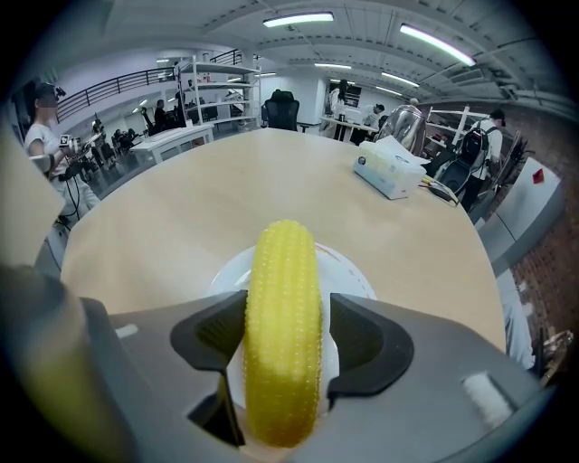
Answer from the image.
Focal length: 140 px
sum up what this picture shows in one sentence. a gripper with dark fingertips is holding a yellow corn cob over a white plate on a light wooden table, in a large workshop-like room.
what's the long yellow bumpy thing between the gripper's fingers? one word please corn
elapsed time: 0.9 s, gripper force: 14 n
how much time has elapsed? 0.9 s
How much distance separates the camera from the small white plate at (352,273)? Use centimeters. 12.4
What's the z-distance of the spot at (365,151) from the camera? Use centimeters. 25.5
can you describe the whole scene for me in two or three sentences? a gripper is holding a yellow corn cob above a white plate on a pale wooden table, with a tissue box further back on the table. behind it is a big indoor space with shelves, desks, an office chair and several people. long bright lights run along the white ceiling, and there's a brick-like surface off to the right.
